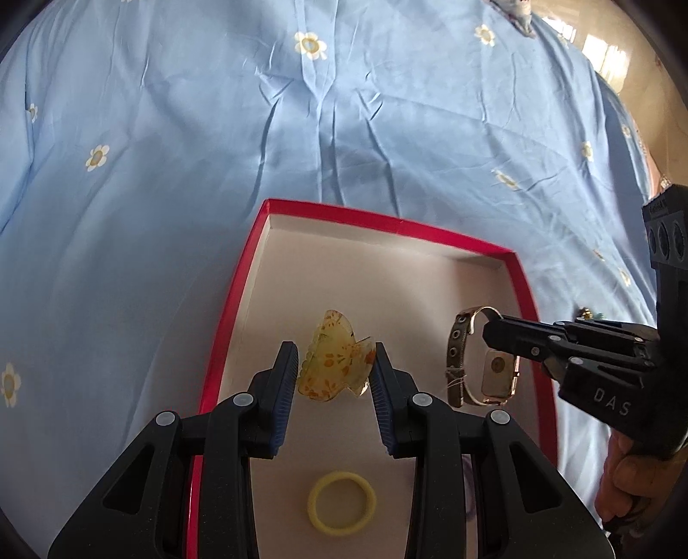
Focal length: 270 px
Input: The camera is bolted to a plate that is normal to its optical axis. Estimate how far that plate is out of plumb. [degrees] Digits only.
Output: 57
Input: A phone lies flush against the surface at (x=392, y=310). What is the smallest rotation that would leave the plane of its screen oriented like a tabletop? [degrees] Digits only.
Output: 4
